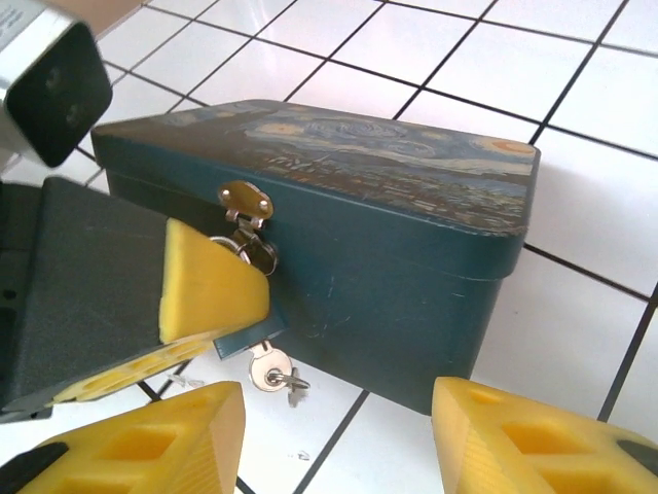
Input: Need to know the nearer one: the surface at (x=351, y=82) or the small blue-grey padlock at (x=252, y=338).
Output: the small blue-grey padlock at (x=252, y=338)
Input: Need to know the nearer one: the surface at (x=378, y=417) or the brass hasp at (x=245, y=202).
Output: the brass hasp at (x=245, y=202)
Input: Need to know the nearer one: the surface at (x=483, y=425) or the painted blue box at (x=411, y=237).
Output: the surface at (x=483, y=425)
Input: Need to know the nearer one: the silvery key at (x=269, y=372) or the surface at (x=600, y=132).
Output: the silvery key at (x=269, y=372)
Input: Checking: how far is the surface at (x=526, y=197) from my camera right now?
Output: 13.5 centimeters
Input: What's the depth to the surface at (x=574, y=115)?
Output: 28.8 centimeters
